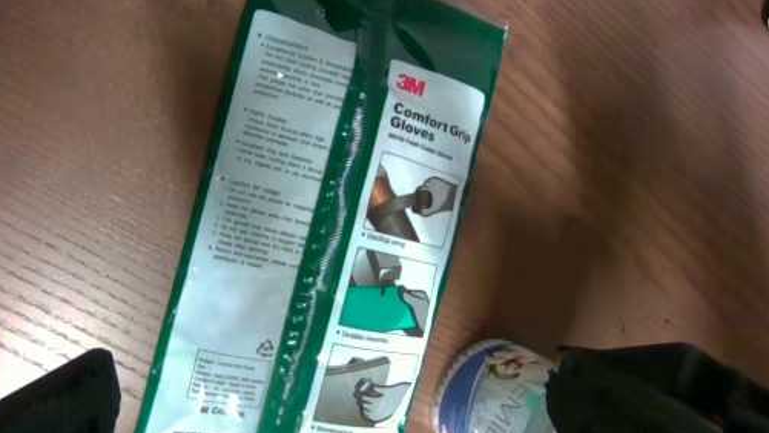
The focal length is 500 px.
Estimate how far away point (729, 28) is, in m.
0.336
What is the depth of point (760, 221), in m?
0.355
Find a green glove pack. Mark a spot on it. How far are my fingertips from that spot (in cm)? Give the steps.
Where the fingertips would meet: pixel (329, 376), depth ≈ 9.5 cm
Green glove pack: pixel (358, 91), depth ≈ 24.0 cm
Forward = object depth - fingertip depth = 24.0 - 9.5 = 14.5 cm
Right of the fingertips ≈ 1.2 cm
Down from the fingertips ≈ -8.6 cm
Distance = sqrt(forward^2 + right^2 + down^2) = sqrt(14.5^2 + 1.2^2 + (-8.6)^2) = 16.9 cm
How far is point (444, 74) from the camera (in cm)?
25.6
